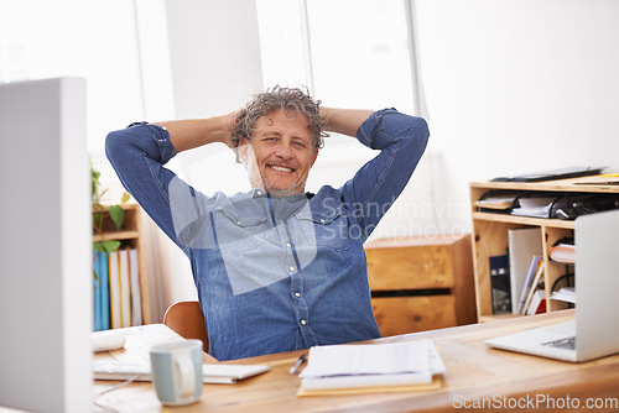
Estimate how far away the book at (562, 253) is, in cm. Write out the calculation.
Opposite edges: (549, 253), (575, 253)
Real size ≈ 9.6 cm
Apparent size = 575 − 549 = 26 px
Focal length ≈ 670 px
Distance from the camera = focal length × real size / apparent size = 670 × 9.6 / 26 = 247.4 cm
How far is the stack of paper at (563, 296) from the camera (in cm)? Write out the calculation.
Opposite edges: (551, 295), (575, 295)
Real size ≈ 9.4 cm
Apparent size = 575 − 551 = 24 px
Distance from the camera = focal length × real size / apparent size = 670 × 9.4 / 24 = 262.4 cm
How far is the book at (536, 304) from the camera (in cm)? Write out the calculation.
Opposite edges: (542, 289), (530, 315)
Real size ≈ 11.9 cm
Apparent size = √((542 − 530)² + (315 − 289)²) = 29 px
Distance from the camera = focal length × real size / apparent size = 670 × 11.9 / 29 = 274.9 cm
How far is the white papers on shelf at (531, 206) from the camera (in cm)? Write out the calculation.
Opposite edges: (511, 214), (558, 197)
Real size ≈ 20.5 cm
Apparent size = √((558 − 511)² + (214 − 197)²) = 50 px
Distance from the camera = focal length × real size / apparent size = 670 × 20.5 / 50 = 274.7 cm
